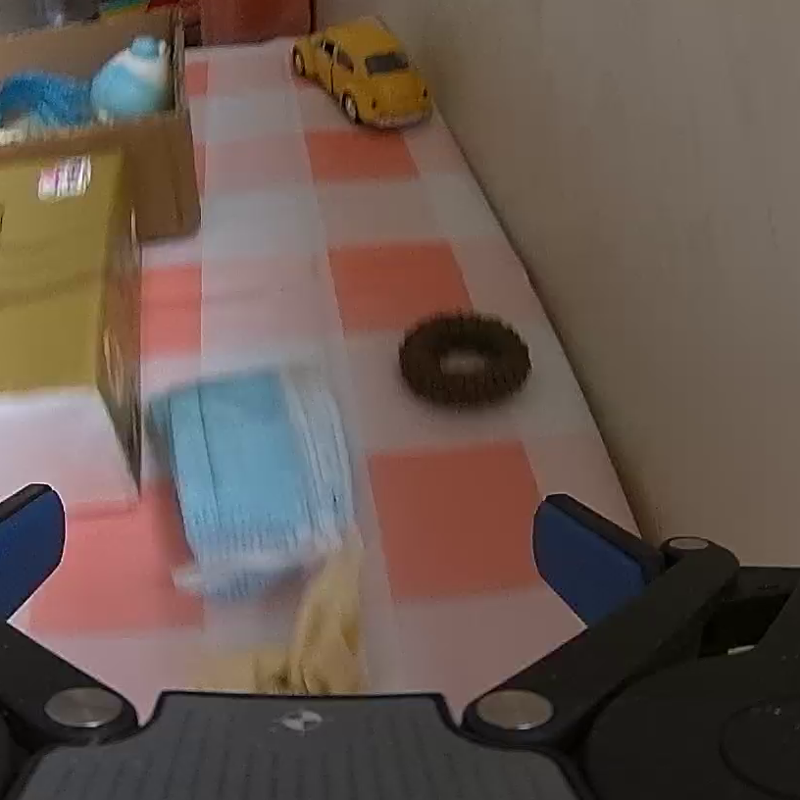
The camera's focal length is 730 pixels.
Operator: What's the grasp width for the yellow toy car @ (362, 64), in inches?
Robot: 1.9
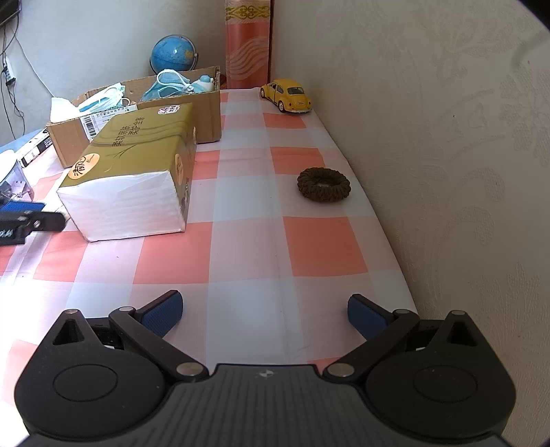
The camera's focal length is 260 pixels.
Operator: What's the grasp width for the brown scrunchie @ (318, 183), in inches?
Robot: 1.9
